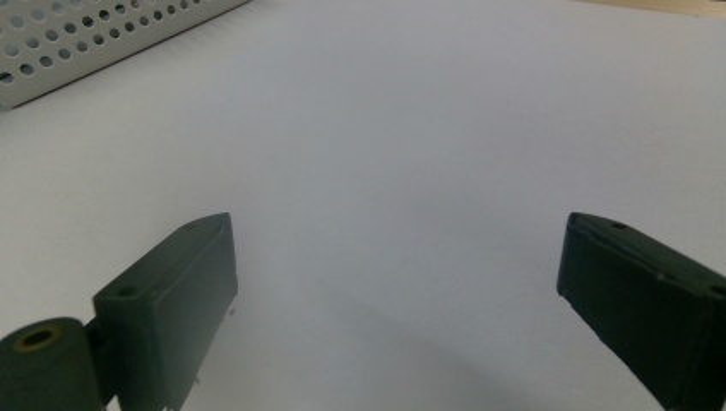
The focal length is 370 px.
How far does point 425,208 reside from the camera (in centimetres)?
18.9

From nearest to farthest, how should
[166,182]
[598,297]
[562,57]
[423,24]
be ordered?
[598,297], [166,182], [562,57], [423,24]

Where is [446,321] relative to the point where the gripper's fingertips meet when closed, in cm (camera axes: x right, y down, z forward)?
(2.5, 4.0, 3.6)

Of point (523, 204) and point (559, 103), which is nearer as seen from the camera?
point (523, 204)

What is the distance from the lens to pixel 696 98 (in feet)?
0.74

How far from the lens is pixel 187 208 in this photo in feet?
0.68

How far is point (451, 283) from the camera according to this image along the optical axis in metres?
0.16

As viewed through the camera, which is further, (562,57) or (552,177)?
(562,57)

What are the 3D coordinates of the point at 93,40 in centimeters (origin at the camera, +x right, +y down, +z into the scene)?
(-23.5, -14.4, 32.3)

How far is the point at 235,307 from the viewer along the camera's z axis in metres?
0.16

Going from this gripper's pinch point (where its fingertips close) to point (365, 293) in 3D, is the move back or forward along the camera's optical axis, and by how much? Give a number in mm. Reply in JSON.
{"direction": "forward", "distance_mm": 48}

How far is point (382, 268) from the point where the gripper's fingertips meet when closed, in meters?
0.06

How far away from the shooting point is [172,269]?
66mm

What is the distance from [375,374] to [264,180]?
125 mm

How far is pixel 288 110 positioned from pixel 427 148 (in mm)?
105

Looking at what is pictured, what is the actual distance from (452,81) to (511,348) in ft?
0.63

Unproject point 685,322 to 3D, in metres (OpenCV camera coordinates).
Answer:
(0.055, 0.020, 0.063)

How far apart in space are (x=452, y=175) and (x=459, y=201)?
0.063 feet

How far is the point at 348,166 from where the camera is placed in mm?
216

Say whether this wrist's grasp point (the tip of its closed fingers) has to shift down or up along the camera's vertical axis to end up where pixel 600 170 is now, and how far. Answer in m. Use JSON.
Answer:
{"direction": "up", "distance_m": 0.025}

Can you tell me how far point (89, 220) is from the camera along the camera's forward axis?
0.21 meters

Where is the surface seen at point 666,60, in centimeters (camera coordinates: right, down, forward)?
(21.2, -10.0, 25.7)

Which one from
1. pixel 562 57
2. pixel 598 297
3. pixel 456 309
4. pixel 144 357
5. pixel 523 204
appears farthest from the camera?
pixel 562 57

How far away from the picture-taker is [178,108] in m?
0.28

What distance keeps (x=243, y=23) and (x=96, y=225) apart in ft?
0.88

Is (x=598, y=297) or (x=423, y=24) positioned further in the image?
(x=423, y=24)

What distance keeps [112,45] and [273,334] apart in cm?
33.1
